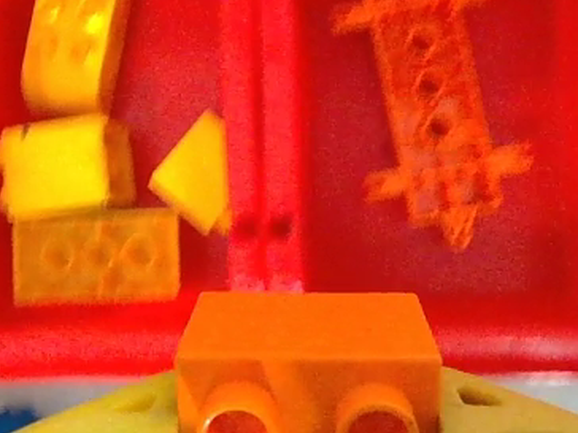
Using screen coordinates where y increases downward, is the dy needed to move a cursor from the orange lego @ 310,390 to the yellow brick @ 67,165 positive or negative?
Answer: negative
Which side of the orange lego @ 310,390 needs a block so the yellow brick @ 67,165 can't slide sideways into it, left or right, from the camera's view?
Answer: left
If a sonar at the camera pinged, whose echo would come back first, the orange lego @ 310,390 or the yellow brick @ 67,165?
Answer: the orange lego
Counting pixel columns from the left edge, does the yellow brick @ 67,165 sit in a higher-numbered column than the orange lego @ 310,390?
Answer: no
